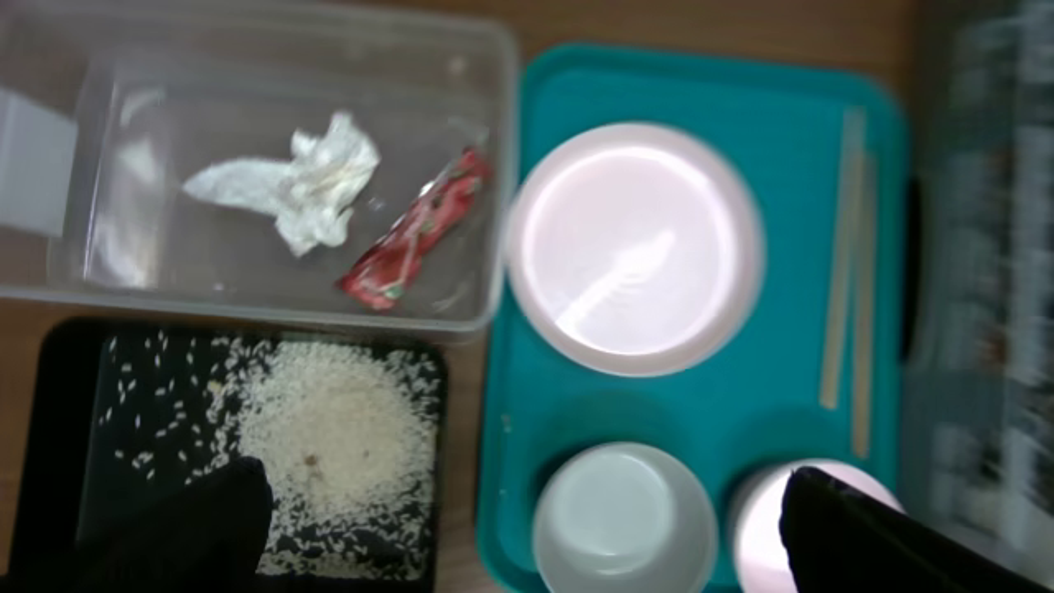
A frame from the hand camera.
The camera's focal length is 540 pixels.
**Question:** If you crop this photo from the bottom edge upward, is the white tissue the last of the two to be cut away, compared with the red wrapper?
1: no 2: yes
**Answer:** 2: yes

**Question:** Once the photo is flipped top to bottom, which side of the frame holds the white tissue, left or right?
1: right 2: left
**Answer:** 2: left

